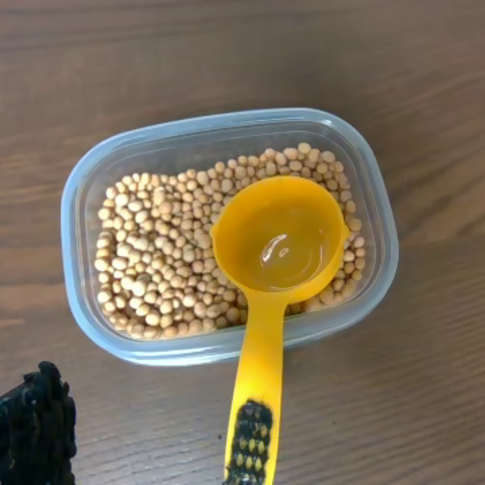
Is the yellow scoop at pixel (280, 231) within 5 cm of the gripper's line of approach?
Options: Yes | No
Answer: Yes
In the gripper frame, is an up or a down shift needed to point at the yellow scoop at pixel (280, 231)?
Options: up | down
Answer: down
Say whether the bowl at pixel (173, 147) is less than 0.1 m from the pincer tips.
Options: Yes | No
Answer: No
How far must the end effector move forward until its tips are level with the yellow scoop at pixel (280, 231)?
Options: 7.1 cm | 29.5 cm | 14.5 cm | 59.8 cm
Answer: 14.5 cm
